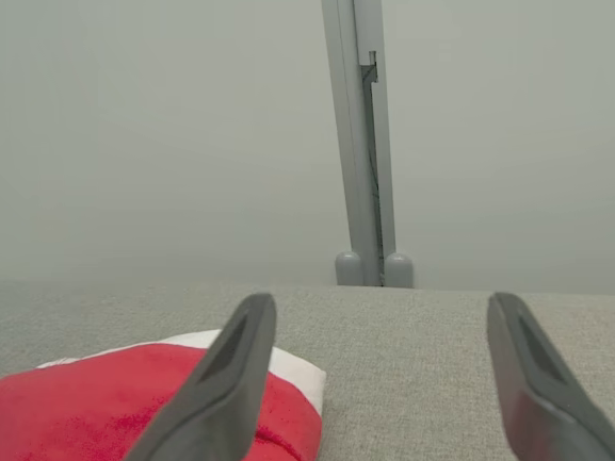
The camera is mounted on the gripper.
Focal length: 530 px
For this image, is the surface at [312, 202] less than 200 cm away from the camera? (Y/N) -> Y
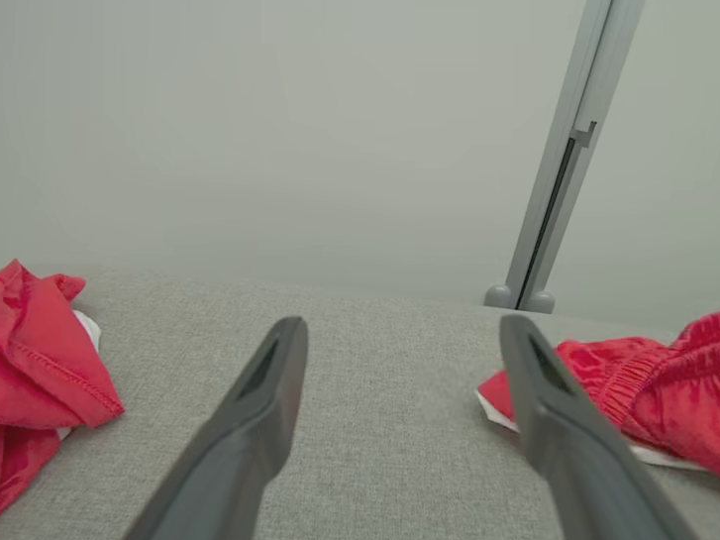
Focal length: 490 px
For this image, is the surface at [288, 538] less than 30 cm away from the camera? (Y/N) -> Y
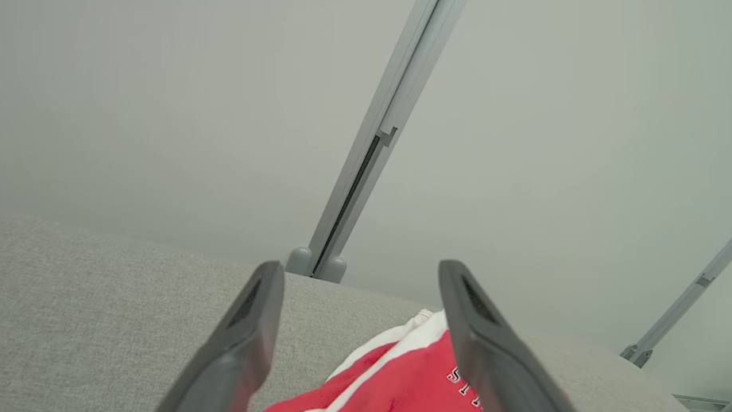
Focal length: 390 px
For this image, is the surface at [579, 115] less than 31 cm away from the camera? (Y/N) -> N
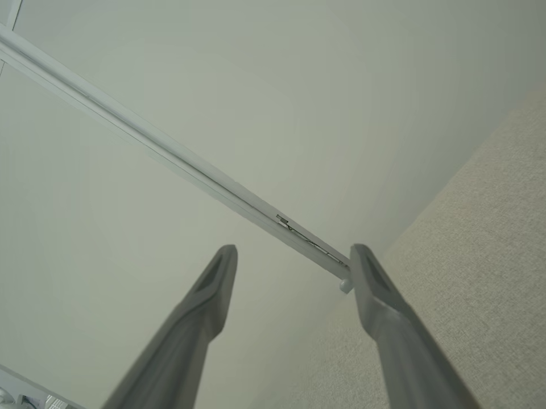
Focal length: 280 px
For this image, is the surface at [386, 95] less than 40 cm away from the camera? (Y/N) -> N
